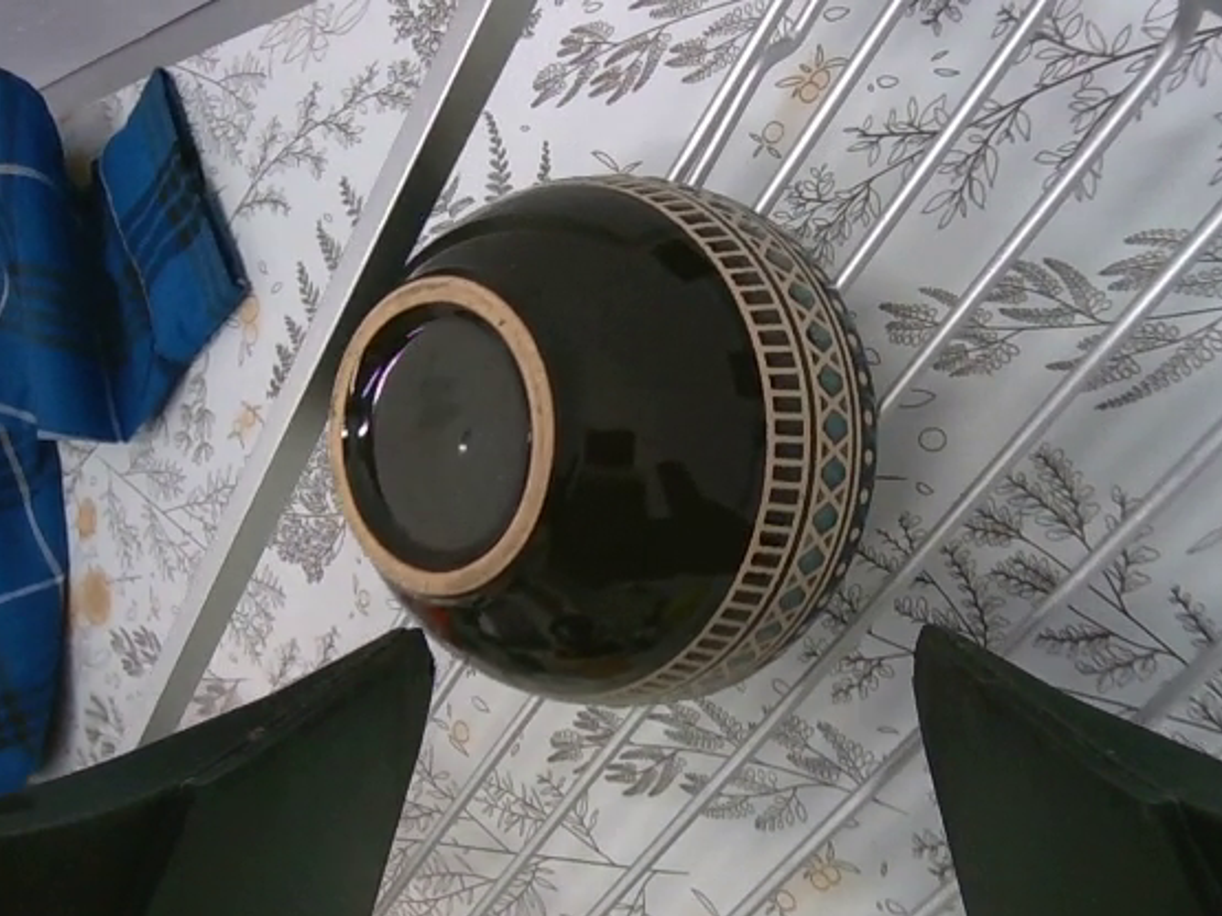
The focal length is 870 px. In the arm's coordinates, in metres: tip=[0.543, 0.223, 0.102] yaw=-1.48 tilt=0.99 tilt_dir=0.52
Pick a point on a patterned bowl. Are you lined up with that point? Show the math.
Patterned bowl: at (602, 412)
Where the gripper would land if lowered straight down: (674, 648)
Error right in the picture: about 0.000 m
Error up in the picture: about 0.038 m
Picture right, in the arm's axes = (cos(yaw), sin(yaw)) = (cos(-1.48), sin(-1.48)) = (0.091, -0.996)
Picture up, in the arm's axes = (-sin(yaw), cos(yaw)) = (0.996, 0.091)
Move = error right * picture right + error up * picture up = 0.000 * (0.091, -0.996) + 0.038 * (0.996, 0.091) = (0.038, 0.003) m
Target = tip + move = (0.543, 0.223) + (0.038, 0.003) = (0.581, 0.226) m
Length of the move = sqrt(0.038^2 + 0.003^2) = 0.038 m
Lined up (within 0.02 m)? 0.038 >= 0.02, so no
